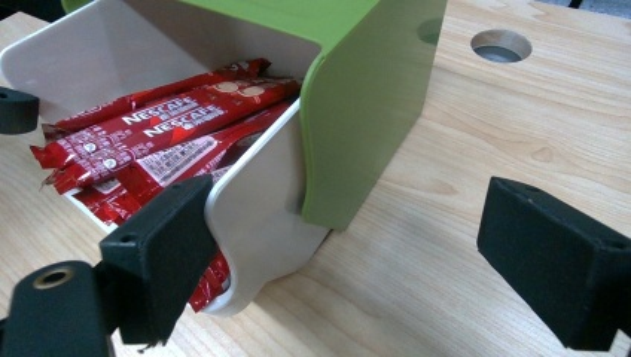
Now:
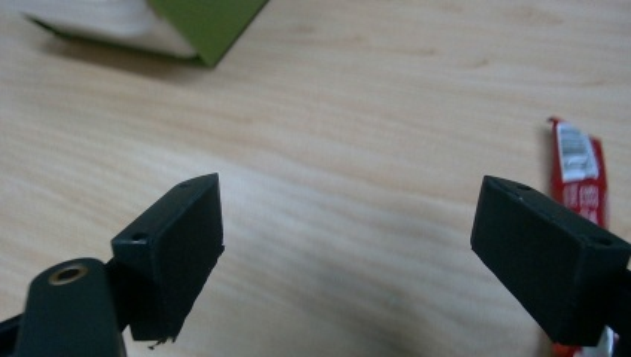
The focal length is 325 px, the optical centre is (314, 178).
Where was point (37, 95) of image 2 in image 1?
hidden
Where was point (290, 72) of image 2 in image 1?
[425, 252]
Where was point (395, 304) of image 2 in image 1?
out of view
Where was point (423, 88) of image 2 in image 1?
hidden
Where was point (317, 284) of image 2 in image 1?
out of view
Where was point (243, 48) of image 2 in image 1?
[375, 202]
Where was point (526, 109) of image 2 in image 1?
out of view
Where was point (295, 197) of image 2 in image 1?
out of view
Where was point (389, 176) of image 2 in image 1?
out of view
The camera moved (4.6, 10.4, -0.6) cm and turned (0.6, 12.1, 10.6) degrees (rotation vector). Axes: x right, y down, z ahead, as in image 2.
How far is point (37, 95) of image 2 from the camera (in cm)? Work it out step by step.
Same point in image 1: hidden, so can't triangulate
Estimated depth ≈ 20.1 cm
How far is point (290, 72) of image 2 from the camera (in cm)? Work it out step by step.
Same point in image 1: (425, 252)
Lens distortion: small
Corrected for the turn = (425, 252) rotated by (-0.6, -12.1, -10.6) degrees = (364, 237)
Shift in y = 237 - 72 = 165 px
Pixels from centre = 237 - 178 = 59 px
Depth = (focal length · move down - pixels from centre · move ahead) / shift = (325 · 10.4 - 59 · (-0.6)) / 165 = (3380 - (-35.4)) / 165 = 3415.4 / 165 = 20.7 cm
